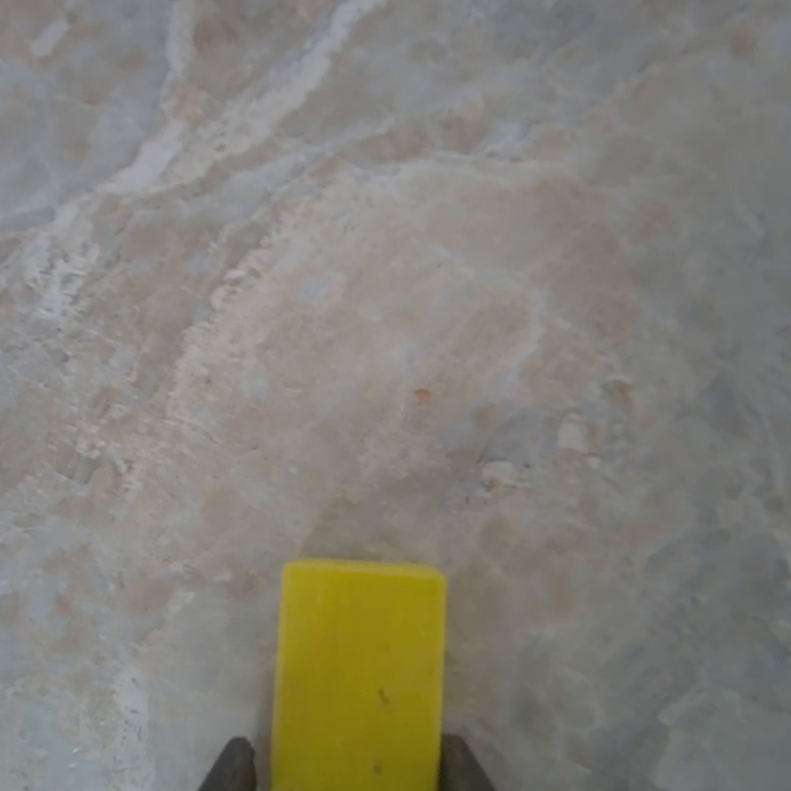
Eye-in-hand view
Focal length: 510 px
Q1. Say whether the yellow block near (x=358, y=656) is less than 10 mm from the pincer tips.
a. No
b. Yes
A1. a

